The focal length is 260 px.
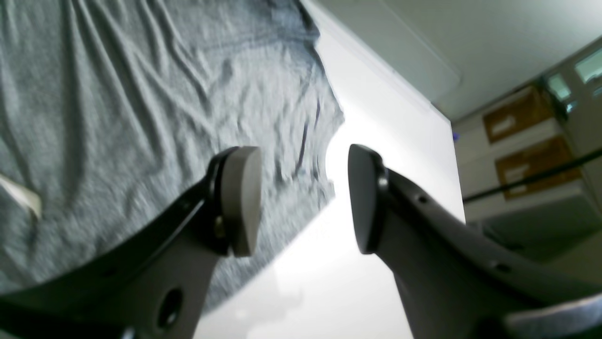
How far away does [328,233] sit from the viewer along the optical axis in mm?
341

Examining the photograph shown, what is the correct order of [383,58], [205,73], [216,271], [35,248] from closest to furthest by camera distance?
[35,248]
[216,271]
[205,73]
[383,58]

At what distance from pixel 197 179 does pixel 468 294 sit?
256mm

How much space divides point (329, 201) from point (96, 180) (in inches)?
10.29

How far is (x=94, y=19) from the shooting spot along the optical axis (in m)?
0.28

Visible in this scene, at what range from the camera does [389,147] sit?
1.700ft

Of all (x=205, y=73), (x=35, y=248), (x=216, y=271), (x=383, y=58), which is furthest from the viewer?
(x=383, y=58)

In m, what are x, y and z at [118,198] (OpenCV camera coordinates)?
(-0.155, 0.024, 0.217)

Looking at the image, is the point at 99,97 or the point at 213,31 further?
the point at 213,31

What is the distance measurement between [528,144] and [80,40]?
186.0 centimetres

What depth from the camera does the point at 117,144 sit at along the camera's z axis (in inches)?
9.31

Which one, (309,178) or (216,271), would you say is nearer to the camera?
(216,271)

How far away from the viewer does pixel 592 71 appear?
1.47 meters

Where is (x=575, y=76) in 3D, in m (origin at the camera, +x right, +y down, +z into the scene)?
(1.659, -0.564, 1.529)

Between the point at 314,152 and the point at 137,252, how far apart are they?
334 millimetres

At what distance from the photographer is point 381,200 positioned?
83 millimetres

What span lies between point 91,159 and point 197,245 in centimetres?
20.6

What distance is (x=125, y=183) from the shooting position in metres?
0.23

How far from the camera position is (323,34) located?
0.56 metres

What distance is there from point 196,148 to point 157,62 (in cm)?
11.8

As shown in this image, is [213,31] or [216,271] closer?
[216,271]

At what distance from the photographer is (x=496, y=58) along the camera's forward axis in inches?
23.24

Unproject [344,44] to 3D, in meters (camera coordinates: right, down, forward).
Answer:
(0.098, -0.290, 0.591)
